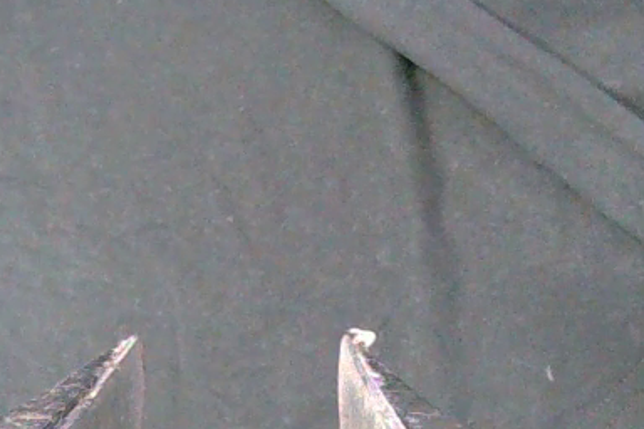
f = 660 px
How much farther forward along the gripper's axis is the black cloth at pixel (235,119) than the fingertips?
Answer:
About 16.4 centimetres.
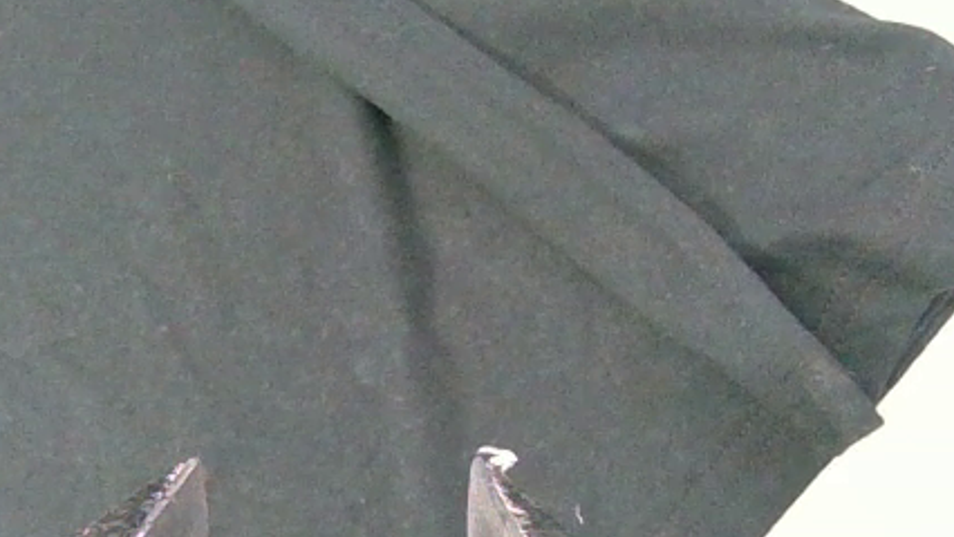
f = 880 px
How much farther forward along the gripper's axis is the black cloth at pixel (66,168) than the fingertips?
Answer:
About 17.0 centimetres.
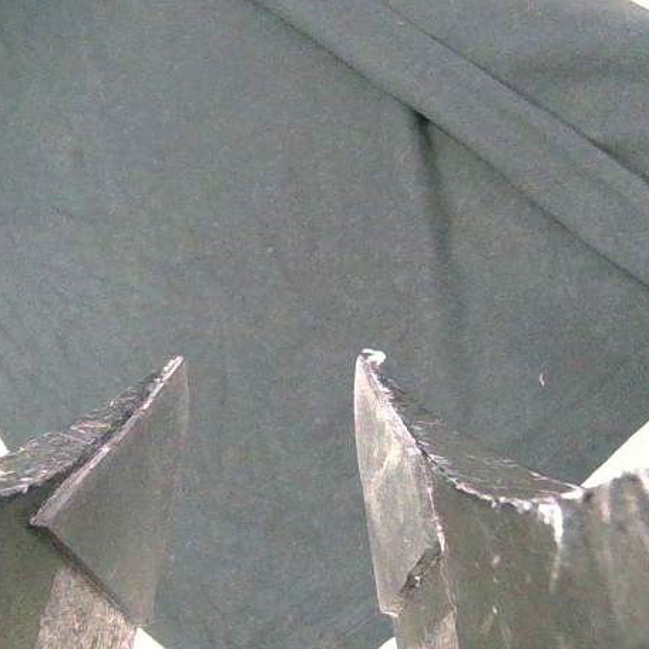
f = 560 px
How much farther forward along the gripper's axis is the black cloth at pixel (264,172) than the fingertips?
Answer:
About 16.5 centimetres.
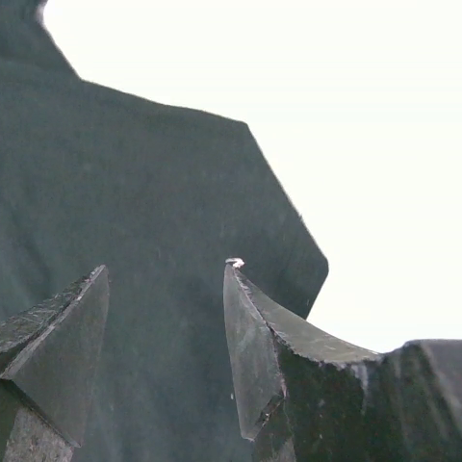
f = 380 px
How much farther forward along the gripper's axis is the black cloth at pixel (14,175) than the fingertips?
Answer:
About 10.8 centimetres.
